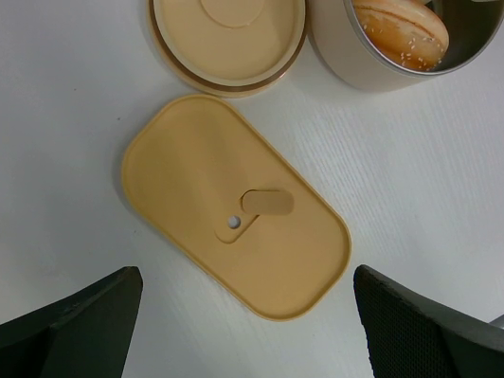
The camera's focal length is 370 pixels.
Input: How far do the fingertips need to slide left or right to match up with the food at column 403, row 28, in cm? Number only. Count right as positive.
Output: 9.9
Input: How far do the fingertips need to slide left or right to match up with the round cream lid at column 225, row 43, in cm? Number only. Positive means right.
Output: -1.4
Input: How far do the fingertips need to slide left or right to match up with the steel bowl at column 341, row 57, in cm? Number only. Count right as positive.
Output: 6.8
